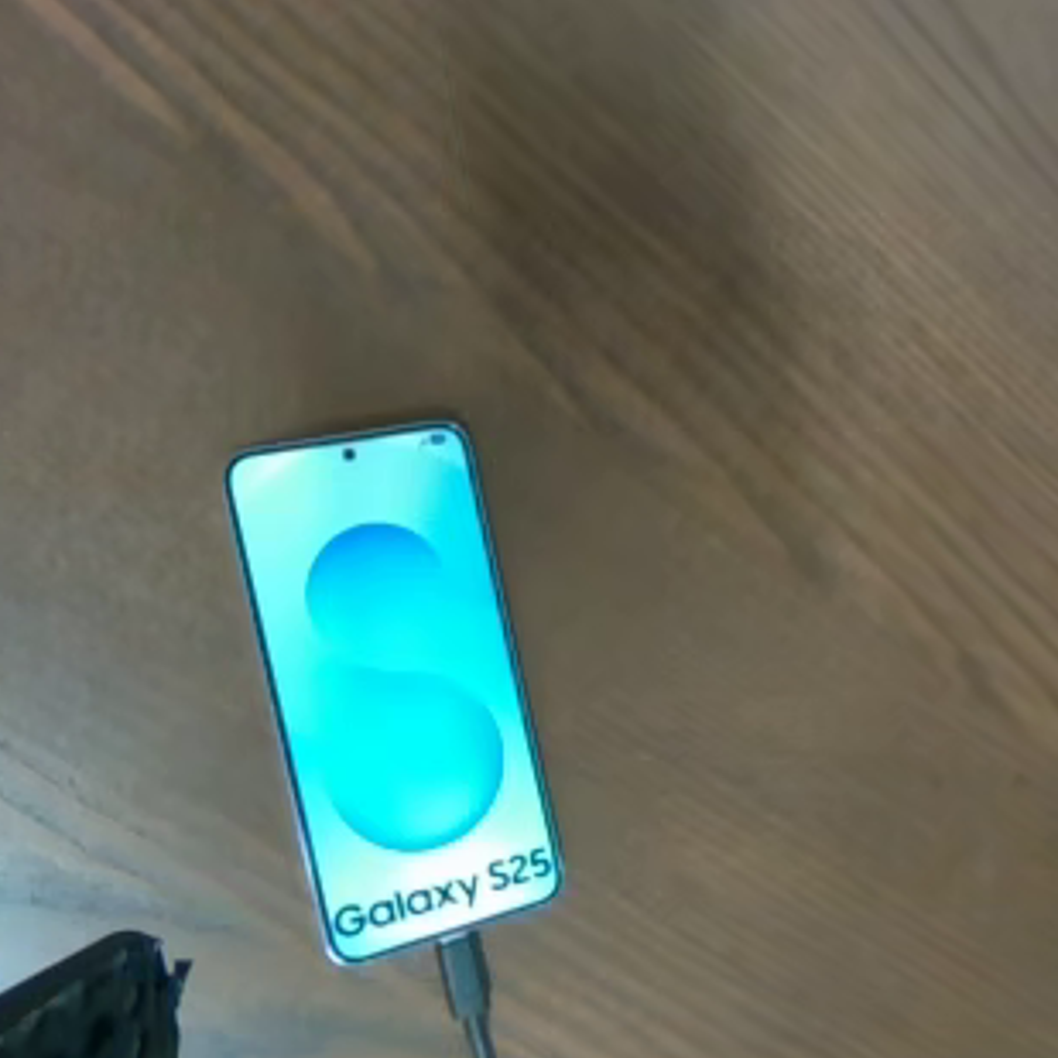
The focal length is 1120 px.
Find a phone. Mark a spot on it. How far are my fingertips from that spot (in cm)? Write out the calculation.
Where the fingertips would meet: pixel (659, 1006), depth ≈ 9.5 cm
Phone: pixel (361, 518), depth ≈ 31.2 cm
Ahead = object depth - fingertip depth = 31.2 - 9.5 = 21.7 cm
Right of the fingertips ≈ -8.6 cm
Down from the fingertips ≈ -6.0 cm
Straight-line distance = sqrt(ahead^2 + right^2 + down^2) = sqrt(21.7^2 + (-8.6)^2 + (-6.0)^2) = 24.1 cm
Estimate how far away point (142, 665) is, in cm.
29.6
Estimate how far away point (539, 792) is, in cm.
33.0
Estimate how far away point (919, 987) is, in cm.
39.4
